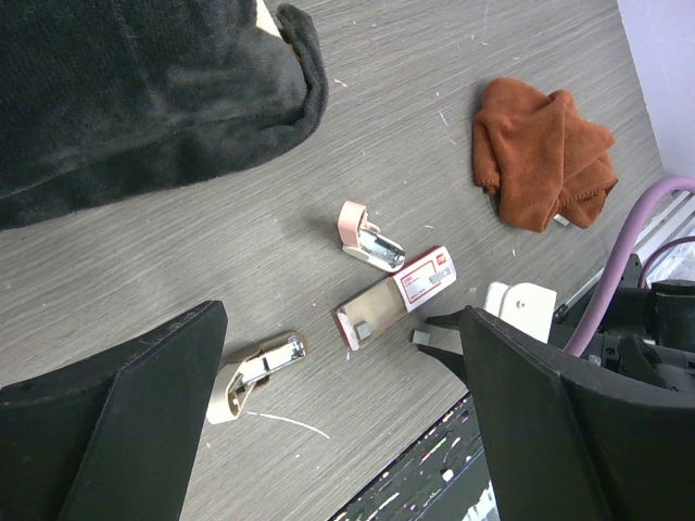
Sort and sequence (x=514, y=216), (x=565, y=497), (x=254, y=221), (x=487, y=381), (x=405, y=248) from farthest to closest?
(x=514, y=216), (x=405, y=248), (x=254, y=221), (x=487, y=381), (x=565, y=497)

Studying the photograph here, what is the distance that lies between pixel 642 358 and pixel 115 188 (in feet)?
1.136

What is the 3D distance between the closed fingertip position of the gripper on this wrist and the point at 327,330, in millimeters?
227

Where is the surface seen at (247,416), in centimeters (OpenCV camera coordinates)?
(-8.0, 12.3, 33.7)

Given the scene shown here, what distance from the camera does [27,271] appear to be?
27.2cm

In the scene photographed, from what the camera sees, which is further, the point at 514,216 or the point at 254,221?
the point at 514,216

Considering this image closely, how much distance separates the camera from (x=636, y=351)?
0.896 ft

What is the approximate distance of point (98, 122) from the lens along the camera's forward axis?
20.9cm

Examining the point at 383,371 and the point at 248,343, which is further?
the point at 383,371

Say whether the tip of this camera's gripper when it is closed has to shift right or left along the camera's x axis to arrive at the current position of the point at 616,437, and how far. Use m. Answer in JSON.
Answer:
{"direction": "right", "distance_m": 0.043}

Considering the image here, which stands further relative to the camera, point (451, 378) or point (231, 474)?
point (451, 378)

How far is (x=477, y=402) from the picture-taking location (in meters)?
0.129

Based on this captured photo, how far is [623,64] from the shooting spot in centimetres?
59.3

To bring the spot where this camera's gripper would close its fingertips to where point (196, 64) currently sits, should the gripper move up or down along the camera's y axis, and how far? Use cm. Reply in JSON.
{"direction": "up", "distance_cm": 11.9}

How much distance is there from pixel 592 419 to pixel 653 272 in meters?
0.682

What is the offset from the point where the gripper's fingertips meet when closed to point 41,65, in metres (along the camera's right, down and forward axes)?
(-0.122, -0.097, 0.022)

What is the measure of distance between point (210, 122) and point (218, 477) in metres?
0.262

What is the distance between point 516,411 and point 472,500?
41.5 centimetres

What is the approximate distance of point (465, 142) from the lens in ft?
1.476

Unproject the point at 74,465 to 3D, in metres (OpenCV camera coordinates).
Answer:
(-0.043, 0.032, 0.067)

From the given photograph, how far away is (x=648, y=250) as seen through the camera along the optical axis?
61.6cm

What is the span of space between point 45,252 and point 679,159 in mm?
835

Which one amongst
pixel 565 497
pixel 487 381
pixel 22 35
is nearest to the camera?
pixel 565 497

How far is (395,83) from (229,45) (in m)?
0.223

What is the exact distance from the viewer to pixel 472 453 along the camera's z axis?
1.474ft

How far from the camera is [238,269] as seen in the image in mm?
336

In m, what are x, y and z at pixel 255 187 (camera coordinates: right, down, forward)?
(-0.074, -0.060, 0.343)
